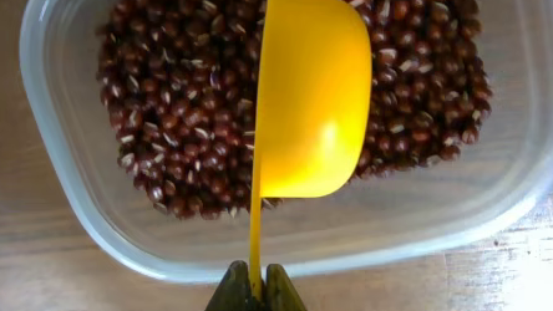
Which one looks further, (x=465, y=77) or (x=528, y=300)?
(x=528, y=300)

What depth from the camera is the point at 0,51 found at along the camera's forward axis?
21.3 centimetres

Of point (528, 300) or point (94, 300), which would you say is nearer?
point (528, 300)

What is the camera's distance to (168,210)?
162 mm

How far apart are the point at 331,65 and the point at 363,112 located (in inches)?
0.63

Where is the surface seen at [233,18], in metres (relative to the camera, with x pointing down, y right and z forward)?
(-0.050, -0.016, 0.142)

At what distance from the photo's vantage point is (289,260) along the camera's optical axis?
0.716ft

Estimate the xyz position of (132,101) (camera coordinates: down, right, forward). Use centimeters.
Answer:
(-2.1, -5.5, 15.1)

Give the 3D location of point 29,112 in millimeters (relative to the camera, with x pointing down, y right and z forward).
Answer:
(-24, -139, 221)

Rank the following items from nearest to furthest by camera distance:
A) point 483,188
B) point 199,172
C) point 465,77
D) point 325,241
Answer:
point 465,77
point 199,172
point 483,188
point 325,241

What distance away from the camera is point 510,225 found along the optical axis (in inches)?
7.56

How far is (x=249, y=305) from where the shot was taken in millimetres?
79

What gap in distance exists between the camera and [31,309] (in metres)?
0.265

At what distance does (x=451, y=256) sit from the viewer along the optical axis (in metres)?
0.202

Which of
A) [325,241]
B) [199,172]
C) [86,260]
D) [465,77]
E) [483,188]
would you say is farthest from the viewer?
[86,260]

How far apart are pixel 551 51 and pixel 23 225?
0.964ft

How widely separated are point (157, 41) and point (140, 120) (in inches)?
1.20

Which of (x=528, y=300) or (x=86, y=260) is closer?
(x=528, y=300)

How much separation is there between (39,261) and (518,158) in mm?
274

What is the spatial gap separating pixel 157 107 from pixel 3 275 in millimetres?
198

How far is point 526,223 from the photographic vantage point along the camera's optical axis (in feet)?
0.624

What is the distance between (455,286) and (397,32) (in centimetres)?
13.4

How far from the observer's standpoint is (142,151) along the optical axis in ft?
0.511
